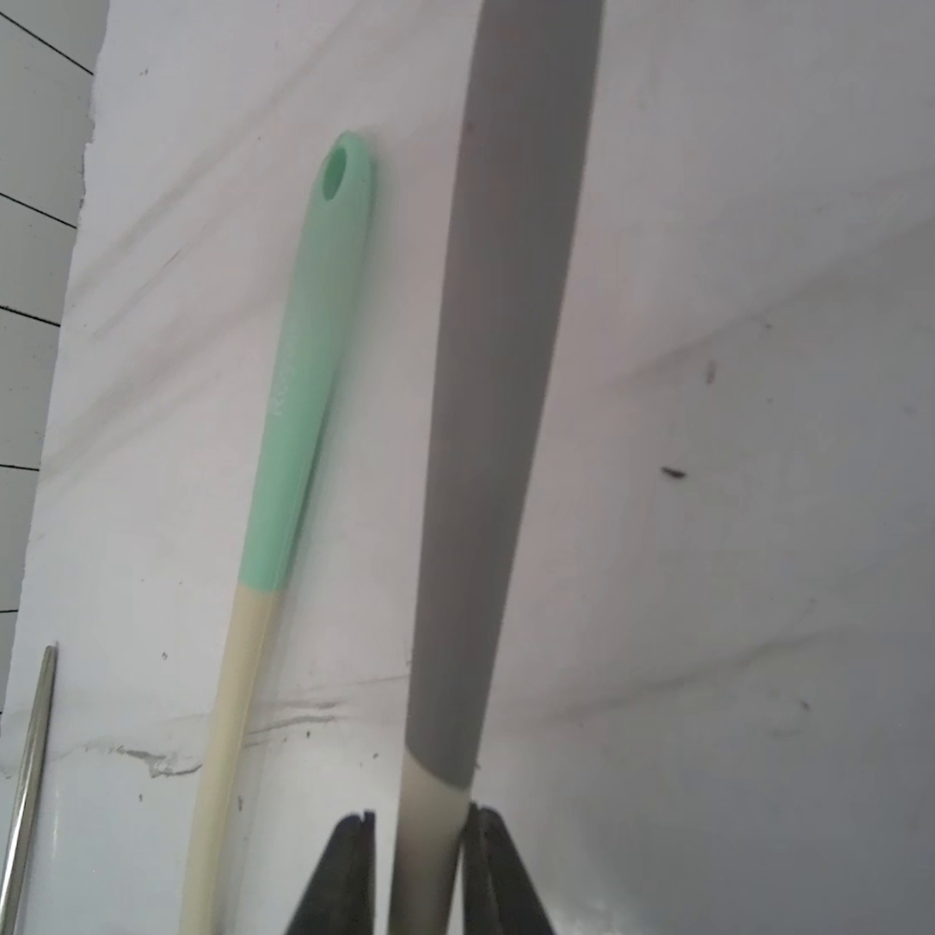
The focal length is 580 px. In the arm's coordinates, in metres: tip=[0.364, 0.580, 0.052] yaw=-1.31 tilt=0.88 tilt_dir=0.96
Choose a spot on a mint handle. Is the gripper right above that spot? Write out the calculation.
Mint handle: pixel (316, 374)
Spot straight below the gripper: (416, 844)
Error right in the image ≈ -0.049 m
Error up in the image ≈ 0.094 m
Image right, in the arm's axes = (cos(yaw), sin(yaw)) = (cos(-1.31), sin(-1.31)) = (0.258, -0.966)
Image up, in the arm's axes = (-sin(yaw), cos(yaw)) = (0.966, 0.258)
Move = error right × image right + error up × image up = -0.049 × (0.258, -0.966) + 0.094 × (0.966, 0.258) = (0.078, 0.072) m
Goal = tip + move = (0.364, 0.580) + (0.078, 0.072) = (0.442, 0.652) m
Length of the move = √(0.078² + 0.072²) = 0.106 m
Lined up (within 0.02 m)? 0.106 ≥ 0.02, so no
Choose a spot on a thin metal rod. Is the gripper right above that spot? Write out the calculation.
Thin metal rod: pixel (27, 804)
Spot straight below the gripper: (416, 844)
Error right in the image ≈ -0.230 m
Error up in the image ≈ -0.041 m, after correcting for the viewing angle (in raw pixels, the point is above the landing spot)
Image right, in the arm's axes = (cos(yaw), sin(yaw)) = (cos(-1.31), sin(-1.31)) = (0.258, -0.966)
Image up, in the arm's axes = (-sin(yaw), cos(yaw)) = (0.966, 0.258)
Move = error right × image right + error up × image up = -0.230 × (0.258, -0.966) + (-0.041) × (0.966, 0.258) = (-0.099, 0.212) m
Goal = tip + move = (0.364, 0.580) + (-0.099, 0.212) = (0.265, 0.792) m
Length of the move = √((-0.099)² + 0.212²) = 0.234 m
Lined up (within 0.02 m)? 0.234 ≥ 0.02, so no
